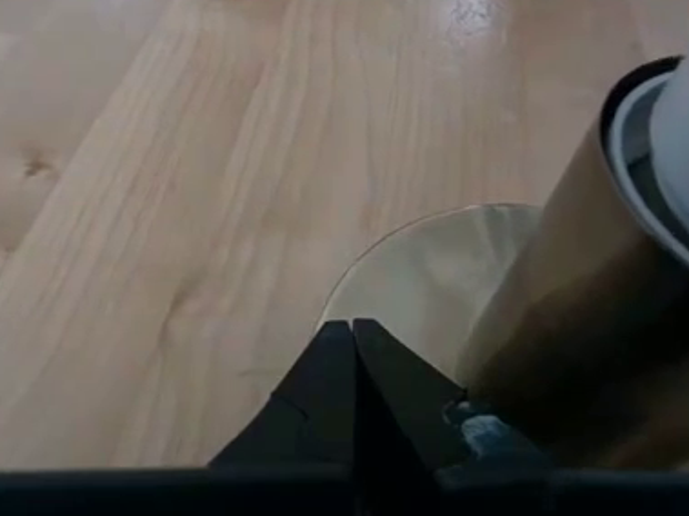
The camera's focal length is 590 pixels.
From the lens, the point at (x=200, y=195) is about 15.8 cm away.
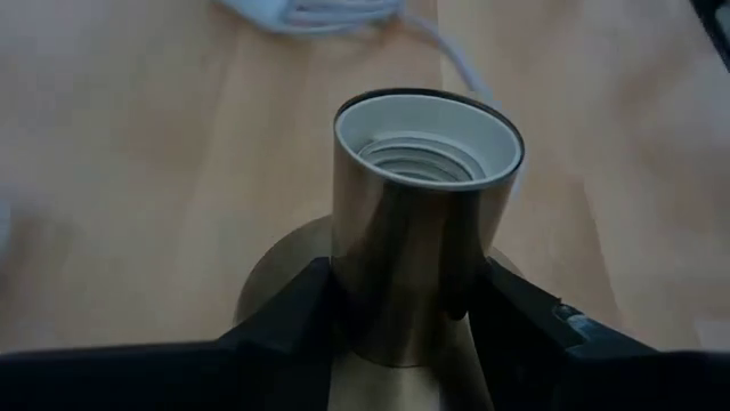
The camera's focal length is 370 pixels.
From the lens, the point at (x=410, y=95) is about 8.9 cm away.
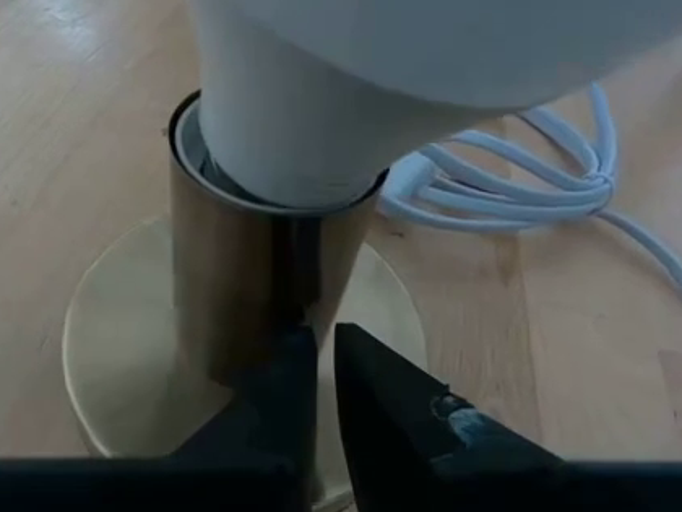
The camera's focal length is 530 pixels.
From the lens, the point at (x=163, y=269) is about 15.4 cm away.
